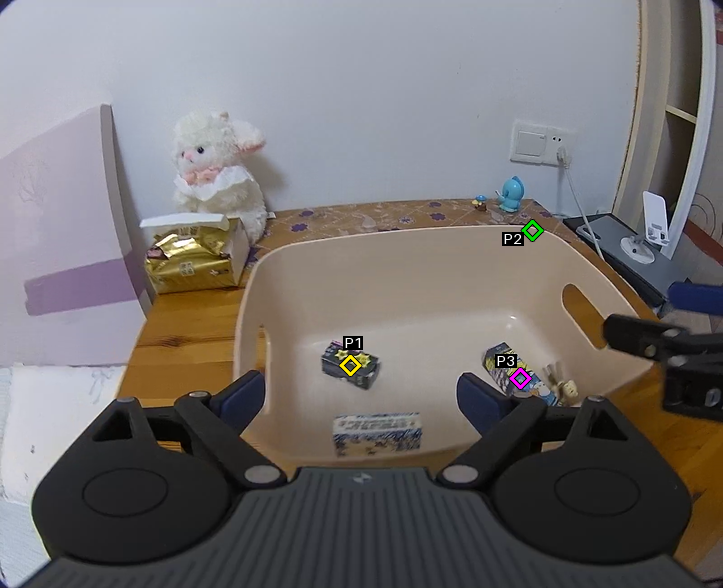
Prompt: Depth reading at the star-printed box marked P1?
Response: Around 301 mm.

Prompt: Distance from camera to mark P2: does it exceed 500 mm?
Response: No.

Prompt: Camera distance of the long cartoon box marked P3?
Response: It's about 277 mm away.

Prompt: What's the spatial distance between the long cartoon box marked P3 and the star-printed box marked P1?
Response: I get 156 mm.

